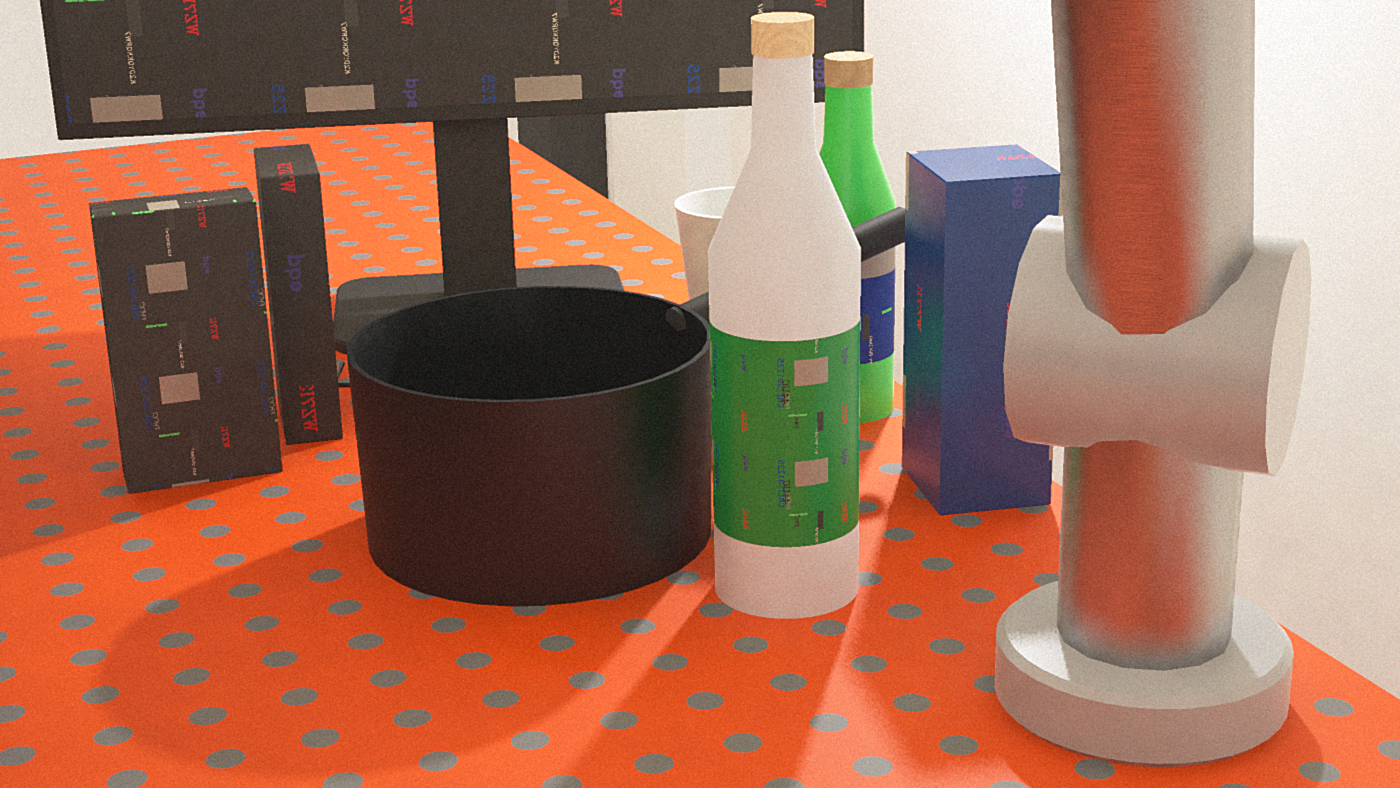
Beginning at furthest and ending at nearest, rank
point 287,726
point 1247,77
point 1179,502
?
point 287,726
point 1179,502
point 1247,77

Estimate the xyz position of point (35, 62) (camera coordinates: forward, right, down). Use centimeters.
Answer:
(341.1, -111.4, -55.6)

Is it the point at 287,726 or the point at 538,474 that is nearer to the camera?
the point at 287,726

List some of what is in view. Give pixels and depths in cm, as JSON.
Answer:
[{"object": "box", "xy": [187, 337], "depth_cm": 120.0}, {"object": "bottle", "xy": [785, 355], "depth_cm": 99.4}]

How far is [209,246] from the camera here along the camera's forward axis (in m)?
1.187

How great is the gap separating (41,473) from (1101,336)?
0.703 meters

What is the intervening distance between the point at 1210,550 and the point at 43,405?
82.1 cm

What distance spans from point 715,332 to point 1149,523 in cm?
24.4

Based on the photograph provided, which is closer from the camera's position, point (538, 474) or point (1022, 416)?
point (1022, 416)

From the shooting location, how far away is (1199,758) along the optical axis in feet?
2.928

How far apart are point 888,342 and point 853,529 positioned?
273 mm

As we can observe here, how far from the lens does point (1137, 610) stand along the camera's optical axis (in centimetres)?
90.0

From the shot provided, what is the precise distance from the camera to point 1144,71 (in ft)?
2.537

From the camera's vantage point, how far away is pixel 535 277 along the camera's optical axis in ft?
5.225

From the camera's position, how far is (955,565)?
1.099 meters

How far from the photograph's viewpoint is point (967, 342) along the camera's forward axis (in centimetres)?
112.9

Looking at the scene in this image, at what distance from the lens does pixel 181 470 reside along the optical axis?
1.224m

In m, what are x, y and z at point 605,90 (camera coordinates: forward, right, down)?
(1.491, -0.069, -0.223)
